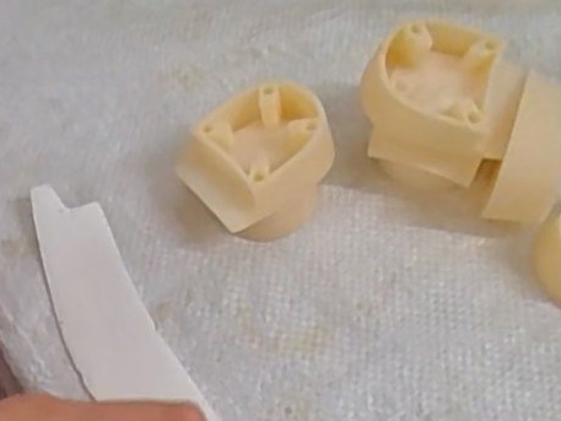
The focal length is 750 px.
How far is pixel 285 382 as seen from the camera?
11.31 inches

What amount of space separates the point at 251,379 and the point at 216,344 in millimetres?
20

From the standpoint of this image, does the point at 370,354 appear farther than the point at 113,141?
No

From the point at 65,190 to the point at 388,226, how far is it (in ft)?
0.467

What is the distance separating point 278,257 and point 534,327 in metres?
0.107

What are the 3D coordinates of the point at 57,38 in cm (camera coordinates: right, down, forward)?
(-11.3, -8.7, 37.5)

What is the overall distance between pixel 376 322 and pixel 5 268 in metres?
0.155

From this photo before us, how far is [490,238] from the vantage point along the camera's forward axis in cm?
32.5

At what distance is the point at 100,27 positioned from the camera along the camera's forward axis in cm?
38.3

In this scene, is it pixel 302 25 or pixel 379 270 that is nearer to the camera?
pixel 379 270

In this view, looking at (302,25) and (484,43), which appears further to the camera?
(302,25)

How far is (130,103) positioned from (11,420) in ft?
0.663

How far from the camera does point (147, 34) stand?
0.379 m

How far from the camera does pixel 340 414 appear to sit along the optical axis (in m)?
0.282

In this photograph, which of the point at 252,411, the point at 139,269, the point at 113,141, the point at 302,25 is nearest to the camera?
the point at 252,411

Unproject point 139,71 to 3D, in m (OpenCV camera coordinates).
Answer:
(-0.069, -0.068, 0.366)

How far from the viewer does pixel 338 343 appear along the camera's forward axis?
298 mm

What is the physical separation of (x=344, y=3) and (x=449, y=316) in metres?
0.181

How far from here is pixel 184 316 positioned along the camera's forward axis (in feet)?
0.985

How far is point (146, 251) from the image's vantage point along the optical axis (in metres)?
0.316

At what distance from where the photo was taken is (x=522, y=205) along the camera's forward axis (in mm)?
309

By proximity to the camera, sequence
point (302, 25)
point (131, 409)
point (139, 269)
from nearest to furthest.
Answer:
1. point (131, 409)
2. point (139, 269)
3. point (302, 25)

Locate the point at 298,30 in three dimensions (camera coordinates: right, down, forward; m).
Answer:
(0.009, -0.090, 0.380)
